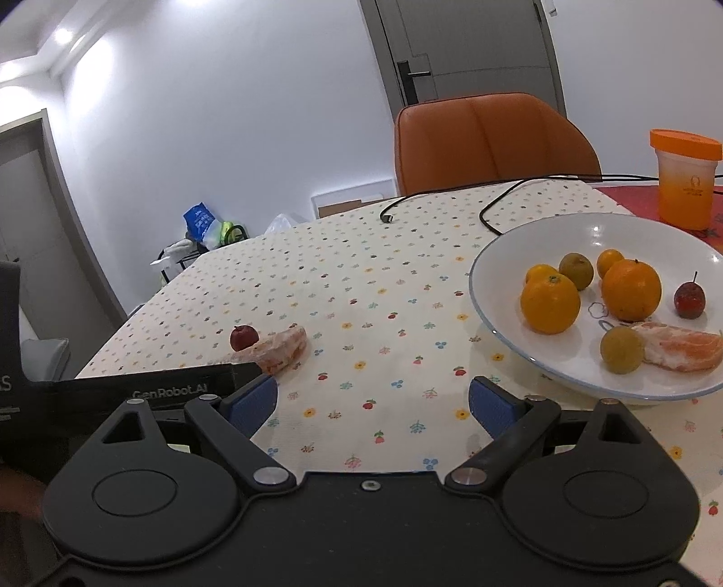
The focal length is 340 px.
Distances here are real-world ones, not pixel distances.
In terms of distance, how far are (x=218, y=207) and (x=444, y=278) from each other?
1.889 meters

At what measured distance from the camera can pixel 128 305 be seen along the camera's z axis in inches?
89.15

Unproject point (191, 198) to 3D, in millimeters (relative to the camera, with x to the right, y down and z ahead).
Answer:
(-1108, -614, 1805)

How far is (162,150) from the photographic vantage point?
64.77 inches

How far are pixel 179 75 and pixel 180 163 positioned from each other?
55.6 cm

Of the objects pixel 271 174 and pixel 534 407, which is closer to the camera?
pixel 534 407

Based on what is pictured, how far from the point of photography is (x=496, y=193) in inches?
17.88

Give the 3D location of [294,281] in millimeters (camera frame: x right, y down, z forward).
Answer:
(-84, -19, 365)

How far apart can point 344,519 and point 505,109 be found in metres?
0.771

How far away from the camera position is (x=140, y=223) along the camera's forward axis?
75.98 inches

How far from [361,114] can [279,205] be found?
2.190 feet

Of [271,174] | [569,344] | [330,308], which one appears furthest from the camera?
[271,174]

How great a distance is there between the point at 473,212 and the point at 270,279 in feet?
0.869

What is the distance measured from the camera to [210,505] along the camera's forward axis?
1.75 inches

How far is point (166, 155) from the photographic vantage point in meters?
1.661

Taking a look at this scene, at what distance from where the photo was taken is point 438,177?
1.861 ft

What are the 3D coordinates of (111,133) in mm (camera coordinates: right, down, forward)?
(-1771, -1128, 1581)

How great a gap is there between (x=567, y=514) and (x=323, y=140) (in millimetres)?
1763

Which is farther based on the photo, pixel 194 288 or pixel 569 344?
pixel 194 288

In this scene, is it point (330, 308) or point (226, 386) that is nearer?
point (226, 386)

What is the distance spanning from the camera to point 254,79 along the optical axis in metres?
1.407

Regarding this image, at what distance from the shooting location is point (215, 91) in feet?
4.750

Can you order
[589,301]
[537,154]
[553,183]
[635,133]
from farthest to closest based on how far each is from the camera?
1. [635,133]
2. [537,154]
3. [553,183]
4. [589,301]
